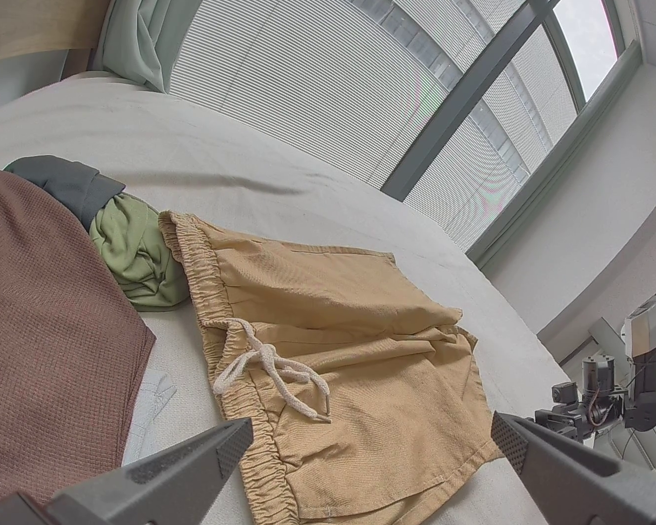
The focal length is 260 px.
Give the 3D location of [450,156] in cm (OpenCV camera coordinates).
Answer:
(72.8, -66.6, 140.8)

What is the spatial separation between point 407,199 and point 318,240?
120.7cm

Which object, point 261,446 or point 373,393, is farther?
point 373,393

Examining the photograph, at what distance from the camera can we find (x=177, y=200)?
0.345 m

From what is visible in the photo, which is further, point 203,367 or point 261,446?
point 203,367

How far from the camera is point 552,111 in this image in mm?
1306

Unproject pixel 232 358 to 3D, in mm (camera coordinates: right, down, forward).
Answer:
(-75, 72, 186)

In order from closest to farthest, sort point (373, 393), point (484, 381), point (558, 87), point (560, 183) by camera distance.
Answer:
point (373, 393), point (484, 381), point (558, 87), point (560, 183)

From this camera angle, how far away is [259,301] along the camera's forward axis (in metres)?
0.229

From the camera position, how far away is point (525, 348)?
65.6cm

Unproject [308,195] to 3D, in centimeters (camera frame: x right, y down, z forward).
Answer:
(-5.2, -16.8, 64.7)

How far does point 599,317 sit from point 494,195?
4.985 feet

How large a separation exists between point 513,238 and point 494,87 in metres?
1.200

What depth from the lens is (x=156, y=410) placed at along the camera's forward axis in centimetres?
14.7

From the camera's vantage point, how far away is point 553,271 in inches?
58.51

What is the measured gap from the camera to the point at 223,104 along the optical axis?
0.974 metres

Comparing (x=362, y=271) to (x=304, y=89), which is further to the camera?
(x=304, y=89)

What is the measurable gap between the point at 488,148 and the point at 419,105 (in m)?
0.598

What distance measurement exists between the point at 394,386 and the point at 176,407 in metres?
0.229

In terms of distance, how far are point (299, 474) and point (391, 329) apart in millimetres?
207

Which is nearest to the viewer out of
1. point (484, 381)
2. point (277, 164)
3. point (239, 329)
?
point (239, 329)

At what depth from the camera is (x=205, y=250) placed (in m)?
0.226

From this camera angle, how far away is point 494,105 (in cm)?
122.7
